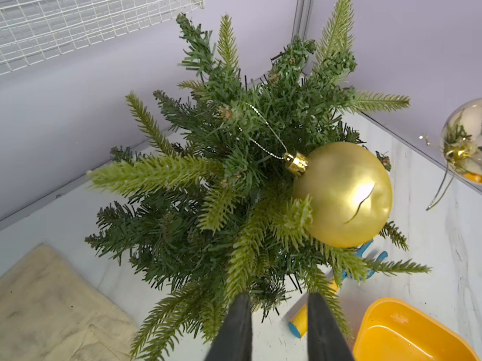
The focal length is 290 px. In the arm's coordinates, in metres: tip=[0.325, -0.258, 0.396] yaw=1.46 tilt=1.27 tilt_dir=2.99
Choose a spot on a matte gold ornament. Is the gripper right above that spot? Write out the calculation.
Matte gold ornament: at (344, 192)
Going straight down, the gripper lands: below the picture
Error right in the picture ~ 0.034 m
Error up in the picture ~ 0.059 m
Picture right, in the arm's axes = (cos(yaw), sin(yaw)) = (cos(1.46), sin(1.46)) = (0.111, 0.994)
Picture up, in the arm's axes = (-sin(yaw), cos(yaw)) = (-0.994, 0.111)
Move = error right * picture right + error up * picture up = 0.034 * (0.111, 0.994) + 0.059 * (-0.994, 0.111) = (-0.055, 0.040) m
Target = tip + move = (0.325, -0.258) + (-0.055, 0.040) = (0.270, -0.218) m
Length of the move = sqrt((-0.055)**2 + 0.040**2) = 0.068 m
Lined up (within 0.02 m)? 0.068 >= 0.02, so no
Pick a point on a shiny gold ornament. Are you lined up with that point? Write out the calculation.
Shiny gold ornament: at (478, 142)
Going straight down, the gripper lands: below the picture
Error right in the picture ~ 0.136 m
Error up in the picture ~ 0.109 m
Picture right, in the arm's axes = (cos(yaw), sin(yaw)) = (cos(1.46), sin(1.46)) = (0.111, 0.994)
Picture up, in the arm's axes = (-sin(yaw), cos(yaw)) = (-0.994, 0.111)
Move = error right * picture right + error up * picture up = 0.136 * (0.111, 0.994) + 0.109 * (-0.994, 0.111) = (-0.093, 0.147) m
Target = tip + move = (0.325, -0.258) + (-0.093, 0.147) = (0.232, -0.111) m
Length of the move = sqrt((-0.093)**2 + 0.147**2) = 0.174 m
Lined up (within 0.02 m)? 0.174 >= 0.02, so no
